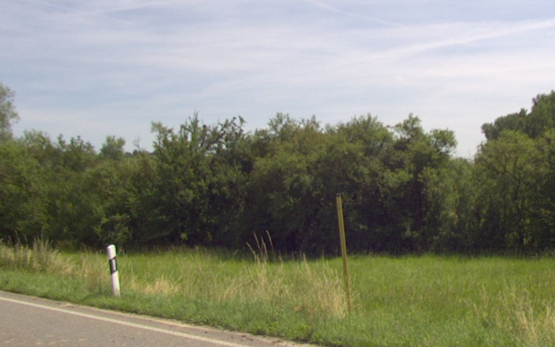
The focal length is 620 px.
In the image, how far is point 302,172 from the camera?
2575 cm

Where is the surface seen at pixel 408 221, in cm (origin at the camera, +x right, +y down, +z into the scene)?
(568, 200, 2650)

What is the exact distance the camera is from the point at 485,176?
27200 millimetres

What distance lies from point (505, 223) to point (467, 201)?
2.10 metres

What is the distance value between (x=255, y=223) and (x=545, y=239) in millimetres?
12704

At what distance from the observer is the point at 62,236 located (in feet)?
118

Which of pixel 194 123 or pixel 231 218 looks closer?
pixel 231 218

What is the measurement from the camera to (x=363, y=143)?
26906 mm

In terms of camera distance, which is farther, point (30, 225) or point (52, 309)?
point (30, 225)

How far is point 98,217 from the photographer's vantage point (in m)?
34.2

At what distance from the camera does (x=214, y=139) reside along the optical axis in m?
33.5

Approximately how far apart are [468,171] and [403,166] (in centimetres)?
286

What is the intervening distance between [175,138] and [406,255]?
1337cm

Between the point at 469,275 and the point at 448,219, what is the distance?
25.7 feet

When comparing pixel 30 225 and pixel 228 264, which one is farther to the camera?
pixel 30 225

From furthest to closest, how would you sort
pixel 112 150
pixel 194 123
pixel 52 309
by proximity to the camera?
pixel 112 150
pixel 194 123
pixel 52 309

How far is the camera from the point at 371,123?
27.6 m

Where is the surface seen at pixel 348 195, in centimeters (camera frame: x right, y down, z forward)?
(302, 89, 2632)

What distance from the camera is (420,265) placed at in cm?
2236

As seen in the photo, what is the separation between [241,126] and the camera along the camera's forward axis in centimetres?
3378

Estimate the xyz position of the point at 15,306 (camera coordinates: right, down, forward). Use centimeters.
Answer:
(-437, 219, 1080)

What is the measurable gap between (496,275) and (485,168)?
7.72 meters

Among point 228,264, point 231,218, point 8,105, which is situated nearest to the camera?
point 228,264
